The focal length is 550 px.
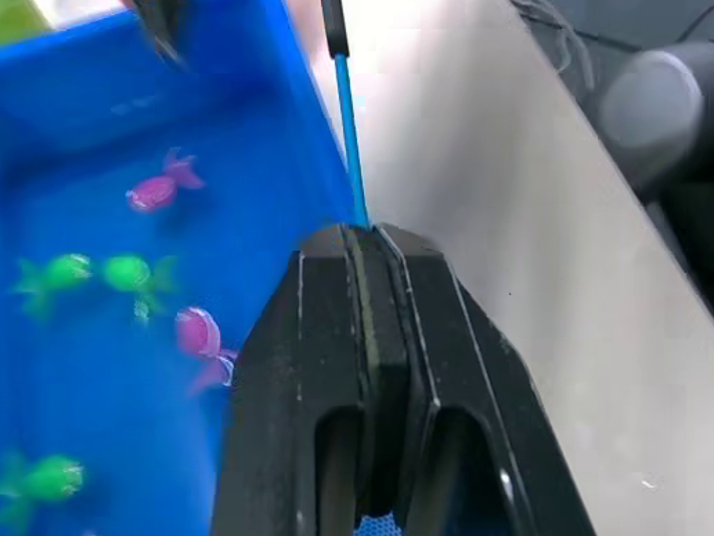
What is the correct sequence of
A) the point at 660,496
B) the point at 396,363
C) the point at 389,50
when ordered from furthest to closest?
the point at 389,50, the point at 660,496, the point at 396,363

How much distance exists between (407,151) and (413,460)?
254mm

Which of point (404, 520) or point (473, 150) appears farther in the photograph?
point (473, 150)

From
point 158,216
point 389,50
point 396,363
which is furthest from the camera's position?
point 389,50

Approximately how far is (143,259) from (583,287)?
208 mm

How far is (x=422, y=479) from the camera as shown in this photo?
62mm

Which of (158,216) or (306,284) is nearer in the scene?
(306,284)

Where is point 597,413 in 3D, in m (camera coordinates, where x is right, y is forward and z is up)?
(0.099, 0.226, -0.060)

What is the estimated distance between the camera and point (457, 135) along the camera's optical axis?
0.305 meters

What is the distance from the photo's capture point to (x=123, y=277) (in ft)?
0.809

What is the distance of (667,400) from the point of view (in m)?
0.227

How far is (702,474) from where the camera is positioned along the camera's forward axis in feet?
0.694

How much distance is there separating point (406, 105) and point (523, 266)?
0.121 meters

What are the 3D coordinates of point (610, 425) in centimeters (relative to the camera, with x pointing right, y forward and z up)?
(10.3, 22.4, -6.4)

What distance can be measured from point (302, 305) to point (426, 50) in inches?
12.46

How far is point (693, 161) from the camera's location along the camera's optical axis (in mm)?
389

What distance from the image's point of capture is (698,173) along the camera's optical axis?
0.398 meters

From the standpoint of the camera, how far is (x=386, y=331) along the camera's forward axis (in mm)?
63

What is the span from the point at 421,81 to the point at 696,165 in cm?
21.5

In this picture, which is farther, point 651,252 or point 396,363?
point 651,252

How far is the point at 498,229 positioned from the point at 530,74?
112mm

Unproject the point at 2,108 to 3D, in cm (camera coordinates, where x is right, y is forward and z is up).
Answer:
(-17.5, 25.7, 7.9)

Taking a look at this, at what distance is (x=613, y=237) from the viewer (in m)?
0.265
